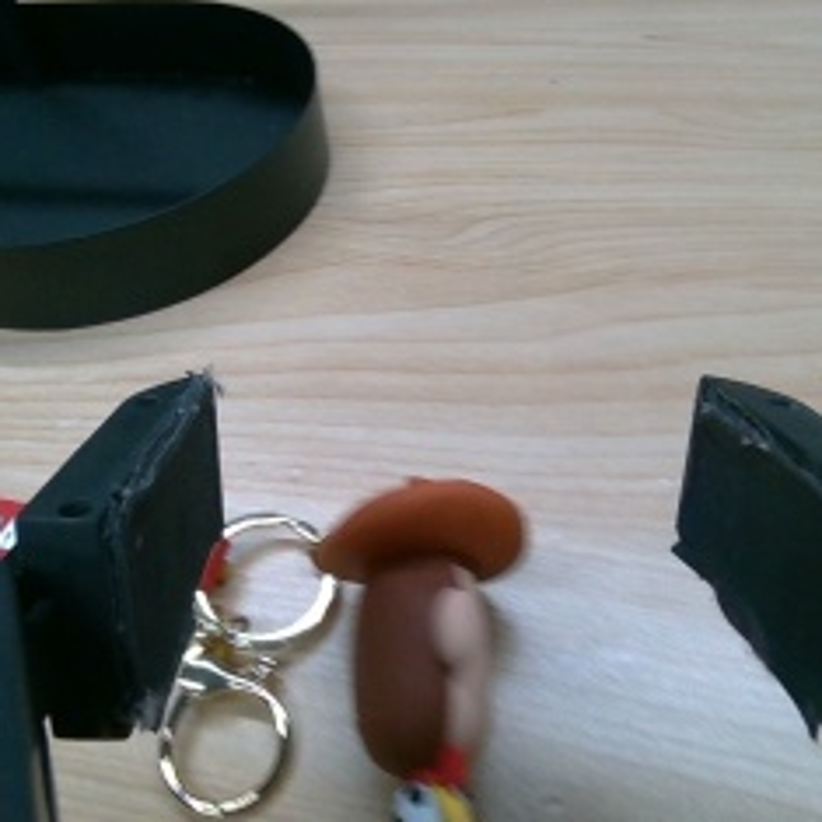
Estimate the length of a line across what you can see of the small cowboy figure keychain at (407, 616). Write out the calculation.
Physical size ≈ 4.5 cm
Endpoints: (381, 763), (432, 481)
Size in the image = √((432 − 381)² + (763 − 481)²) = 287 px
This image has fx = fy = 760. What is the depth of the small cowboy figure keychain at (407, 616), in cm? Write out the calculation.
Depth = focal length × physical size / size in the image = 760 × 4.5 / 287 = 11.9 cm
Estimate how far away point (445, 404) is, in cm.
18.8
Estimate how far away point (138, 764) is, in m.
0.137
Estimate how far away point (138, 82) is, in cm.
31.7
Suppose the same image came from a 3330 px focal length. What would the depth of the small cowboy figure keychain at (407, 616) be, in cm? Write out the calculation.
Depth = focal length × physical size / size in the image = 3330 × 4.5 / 287 = 52.2 cm
